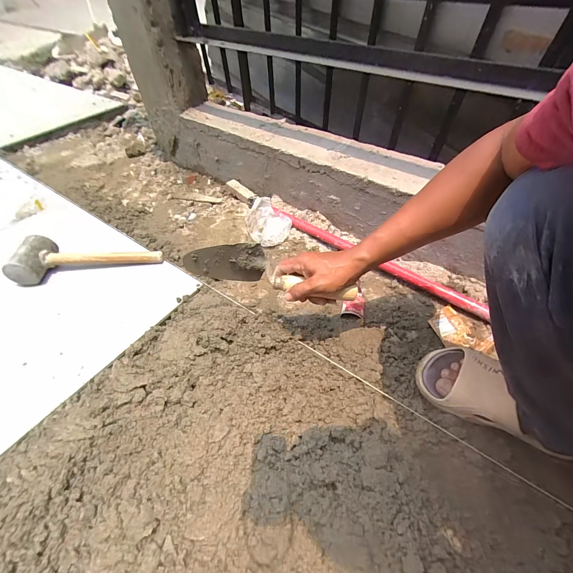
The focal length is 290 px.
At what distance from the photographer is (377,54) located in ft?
1.679

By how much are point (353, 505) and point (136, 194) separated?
3.088 feet

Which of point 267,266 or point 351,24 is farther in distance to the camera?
point 351,24

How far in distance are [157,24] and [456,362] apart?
34.53 inches

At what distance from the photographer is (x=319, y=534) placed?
0.372 meters

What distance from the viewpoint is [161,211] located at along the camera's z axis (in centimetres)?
84.0

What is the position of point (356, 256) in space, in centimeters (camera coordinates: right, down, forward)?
(9.8, -4.2, 41.3)

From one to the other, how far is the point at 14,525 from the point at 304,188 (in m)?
0.763

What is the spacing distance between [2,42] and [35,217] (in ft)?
5.518

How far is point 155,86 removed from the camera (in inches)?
28.93

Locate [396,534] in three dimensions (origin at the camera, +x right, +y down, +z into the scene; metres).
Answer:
(0.131, 0.296, 0.351)

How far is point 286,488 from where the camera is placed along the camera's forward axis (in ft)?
1.246

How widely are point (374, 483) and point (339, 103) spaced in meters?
1.327

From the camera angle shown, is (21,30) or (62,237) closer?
(62,237)

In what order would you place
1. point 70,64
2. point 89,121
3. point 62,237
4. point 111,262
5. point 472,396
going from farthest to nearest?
1. point 70,64
2. point 89,121
3. point 62,237
4. point 111,262
5. point 472,396

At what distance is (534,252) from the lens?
0.238 m

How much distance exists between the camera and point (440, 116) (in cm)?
91.5

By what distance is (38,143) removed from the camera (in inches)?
40.51

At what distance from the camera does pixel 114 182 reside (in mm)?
942

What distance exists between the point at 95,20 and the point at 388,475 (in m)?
2.313

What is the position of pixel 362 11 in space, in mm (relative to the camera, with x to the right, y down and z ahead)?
(180, -653, 697)

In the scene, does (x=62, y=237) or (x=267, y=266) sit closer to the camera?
(x=267, y=266)

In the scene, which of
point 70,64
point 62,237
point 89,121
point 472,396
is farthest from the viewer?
point 70,64
